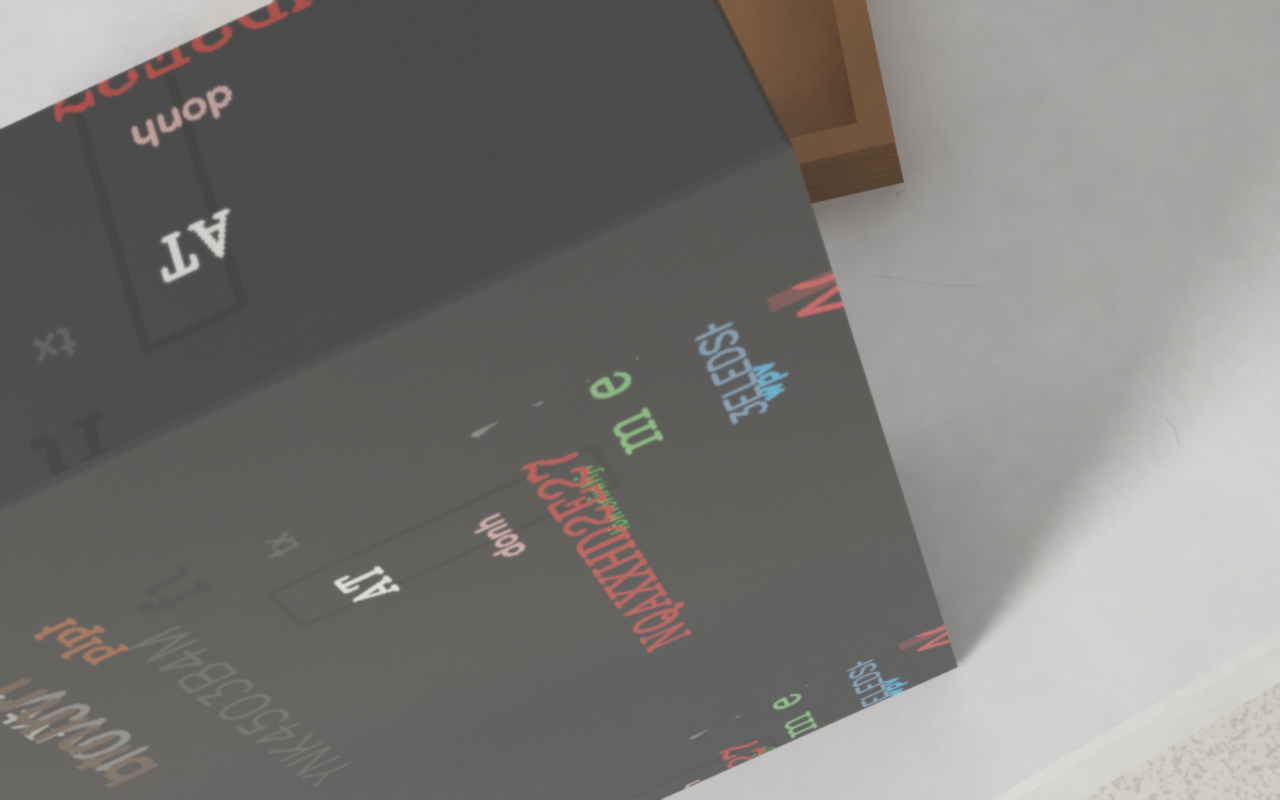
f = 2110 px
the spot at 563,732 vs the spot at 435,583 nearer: The spot at 435,583
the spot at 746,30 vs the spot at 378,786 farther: The spot at 746,30
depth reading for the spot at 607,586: 35 cm
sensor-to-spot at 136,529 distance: 29 cm
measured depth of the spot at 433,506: 31 cm
